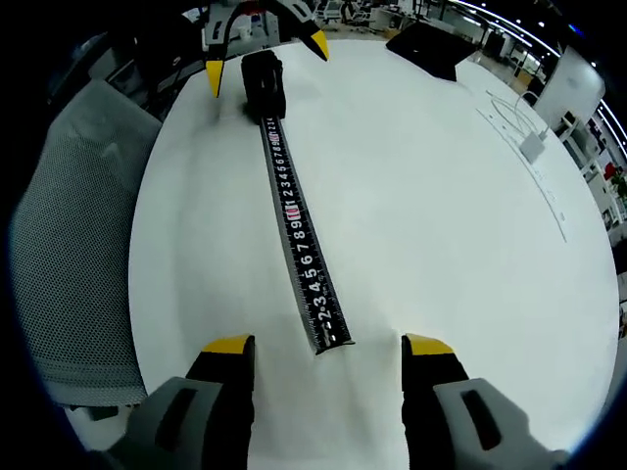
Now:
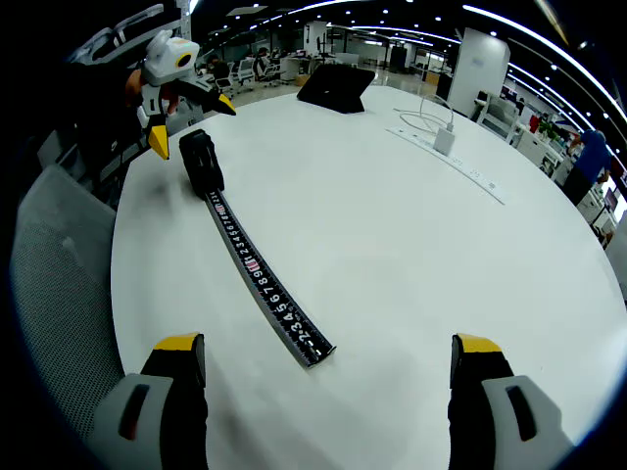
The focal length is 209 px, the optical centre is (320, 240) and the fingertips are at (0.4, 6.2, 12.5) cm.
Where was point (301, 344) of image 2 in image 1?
[318, 324]
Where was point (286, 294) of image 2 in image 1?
[321, 259]
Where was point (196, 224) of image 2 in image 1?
[244, 149]
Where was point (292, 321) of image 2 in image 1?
[317, 293]
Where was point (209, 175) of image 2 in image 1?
[270, 98]
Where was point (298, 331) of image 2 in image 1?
[320, 307]
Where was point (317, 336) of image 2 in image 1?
[339, 320]
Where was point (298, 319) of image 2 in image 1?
[324, 293]
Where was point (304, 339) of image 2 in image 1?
[323, 318]
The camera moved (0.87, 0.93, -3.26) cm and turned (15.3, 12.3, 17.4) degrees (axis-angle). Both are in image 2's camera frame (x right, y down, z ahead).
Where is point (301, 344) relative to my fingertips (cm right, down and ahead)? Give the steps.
Match in image 1: (318, 324)
Lens distortion: too large to triangulate
Depth by eye: about 13.8 cm
Right of the camera: about -1.4 cm
Down from the camera: about 7.6 cm
Offset = (right, down, depth) - fingertips = (-1.4, 7.6, 13.8) - (0.4, 6.2, 12.5) = (-1.8, 1.4, 1.3) cm
Would closing now pinch that exact spot? maybe
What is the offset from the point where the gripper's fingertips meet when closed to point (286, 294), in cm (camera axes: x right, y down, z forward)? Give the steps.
Match in image 1: (321, 259)
Lens distortion: small
With the camera's turn undone = (321, 259) rotated by (-15.3, -12.3, -17.4) degrees = (290, 324)
Parallax in y = 324 - 294 = 30 px
Pixels from centre = 324 - 240 = 84 px
Depth = (focal length * move down - pixels from centre * move ahead) / parallax = (209 * 0.93 - 84 * (-3.26)) / 30 = (194.37 - (-273.84)) / 30 = 468.21 / 30 = 15.6 cm
Right of the camera: about -2.7 cm
Down from the camera: about 4.1 cm
Offset = (right, down, depth) - fingertips = (-2.7, 4.1, 15.6) - (0.4, 6.2, 12.5) = (-3.1, -2.1, 3.1) cm
Would closing now pinch that exact spot? no
